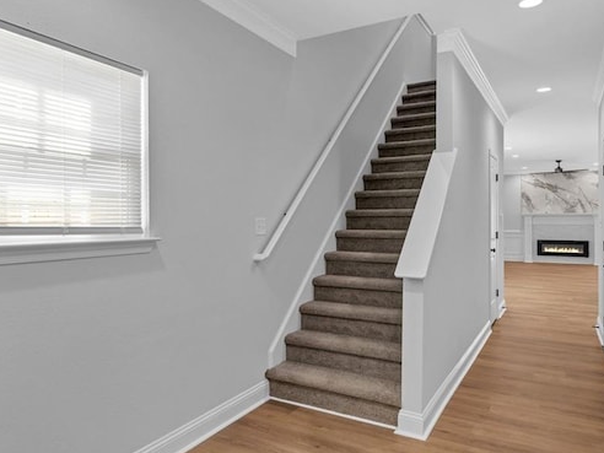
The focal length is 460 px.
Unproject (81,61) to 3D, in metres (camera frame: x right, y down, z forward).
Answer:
(-0.92, -0.69, 1.89)

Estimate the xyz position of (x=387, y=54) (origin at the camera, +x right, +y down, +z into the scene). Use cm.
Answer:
(100, -201, 536)

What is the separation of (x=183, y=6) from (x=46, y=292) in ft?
5.17

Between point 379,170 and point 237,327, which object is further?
point 379,170

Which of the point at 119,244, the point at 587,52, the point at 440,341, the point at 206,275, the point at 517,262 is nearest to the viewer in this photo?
the point at 119,244

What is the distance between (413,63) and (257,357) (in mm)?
5354

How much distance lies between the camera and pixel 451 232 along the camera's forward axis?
3268 mm

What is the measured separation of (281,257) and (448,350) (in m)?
1.36

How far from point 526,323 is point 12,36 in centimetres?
574

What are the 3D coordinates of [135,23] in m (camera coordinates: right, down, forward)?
(-0.77, -0.94, 2.11)

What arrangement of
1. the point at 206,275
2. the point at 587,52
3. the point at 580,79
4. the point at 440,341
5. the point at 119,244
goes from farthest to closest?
the point at 580,79 → the point at 587,52 → the point at 440,341 → the point at 206,275 → the point at 119,244

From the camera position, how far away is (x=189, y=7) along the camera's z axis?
94.9 inches

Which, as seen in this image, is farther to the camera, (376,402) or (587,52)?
(587,52)

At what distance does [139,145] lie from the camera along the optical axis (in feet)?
7.05

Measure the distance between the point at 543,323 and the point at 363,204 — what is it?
292cm

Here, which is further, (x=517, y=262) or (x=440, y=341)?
(x=517, y=262)

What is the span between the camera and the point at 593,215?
1260 centimetres

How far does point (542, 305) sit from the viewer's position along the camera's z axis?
673cm

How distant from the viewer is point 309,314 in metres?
3.47

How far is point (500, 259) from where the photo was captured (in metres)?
5.95

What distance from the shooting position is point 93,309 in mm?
1933

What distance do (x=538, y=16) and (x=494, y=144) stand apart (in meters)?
2.41

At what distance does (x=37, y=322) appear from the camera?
172cm
